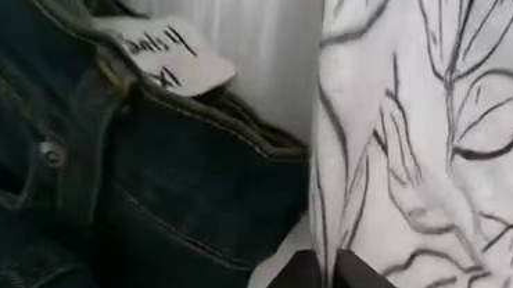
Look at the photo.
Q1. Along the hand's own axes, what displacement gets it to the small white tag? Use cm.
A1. 4.9 centimeters left, 5.0 centimeters up and 6.2 centimeters forward, relative to the hand.

